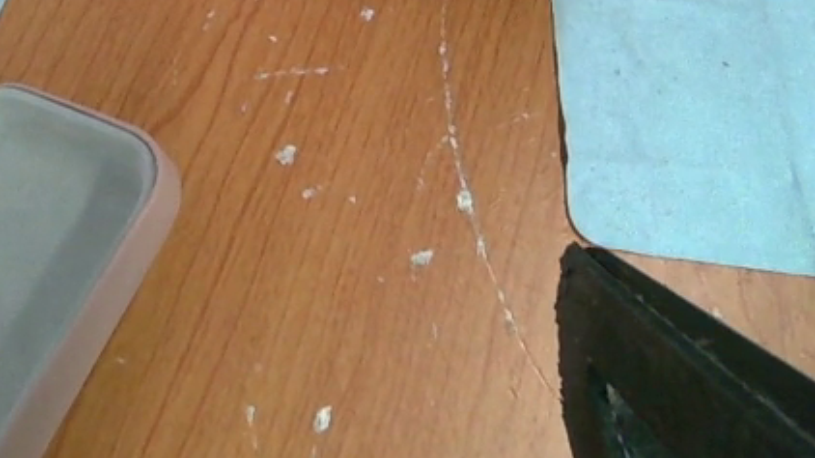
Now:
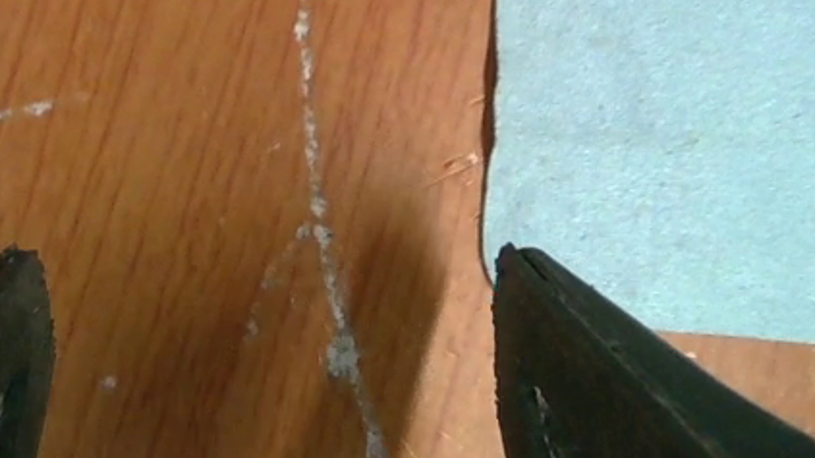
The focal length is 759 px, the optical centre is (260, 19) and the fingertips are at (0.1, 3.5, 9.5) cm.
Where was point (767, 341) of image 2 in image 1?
[719, 264]
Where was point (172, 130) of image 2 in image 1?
[383, 87]
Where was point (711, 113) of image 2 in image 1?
[673, 149]
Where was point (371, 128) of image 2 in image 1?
[476, 96]
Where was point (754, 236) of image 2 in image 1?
[704, 211]
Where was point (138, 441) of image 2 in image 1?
[365, 229]
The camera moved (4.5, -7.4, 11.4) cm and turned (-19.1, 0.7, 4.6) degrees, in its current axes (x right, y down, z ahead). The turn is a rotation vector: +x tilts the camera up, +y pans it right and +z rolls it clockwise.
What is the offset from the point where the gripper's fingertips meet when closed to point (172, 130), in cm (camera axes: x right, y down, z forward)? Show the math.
Match in image 1: (383, 87)
Lens distortion: small
Without the rotation = (383, 87) rotated by (19.1, -0.7, -4.6) degrees = (372, -180)
Shift in y = -180 - 130 = -310 px
Pixels from centre = -180 - 19 = -199 px
Depth = (focal length * move down - pixels from centre * move ahead) / shift = (759 * (-7.4) - (-199) * 11.4) / (-310) = (-5616.6 - (-2268.6)) / (-310) = -3348 / (-310) = 10.8 cm
Right of the camera = (x - centre x) * depth / focal length = (172 - 260) * 10.8 / 759 = -1.3 cm
Down from the camera = (y - centre y) * depth / focal length = (130 - 19) * 10.8 / 759 = 1.6 cm
Offset = (right, down, depth) - fingertips = (-1.3, 1.6, 10.8) - (0.1, 3.5, 9.5) = (-1.4, -1.9, 1.3) cm
Would the fingertips close on that exact spot? no
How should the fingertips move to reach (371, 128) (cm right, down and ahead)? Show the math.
Match in image 1: (476, 96)
Lens distortion: small
Without the rotation = (476, 96) rotated by (19.1, -0.7, -4.6) degrees = (467, -178)
Shift in y = -178 - 128 = -306 px
Pixels from centre = -178 - 19 = -197 px
Depth = (focal length * move down - pixels from centre * move ahead) / shift = (759 * (-7.4) - (-197) * 11.4) / (-306) = (-5616.6 - (-2245.8)) / (-306) = -3370.8 / (-306) = 11.0 cm
Right of the camera = (x - centre x) * depth / focal length = (371 - 260) * 11.0 / 759 = 1.6 cm
Down from the camera = (y - centre y) * depth / focal length = (128 - 19) * 11.0 / 759 = 1.6 cm
Offset = (right, down, depth) - fingertips = (1.6, 1.6, 11.0) - (0.1, 3.5, 9.5) = (1.5, -1.9, 1.5) cm
Would the fingertips close on that exact spot? no
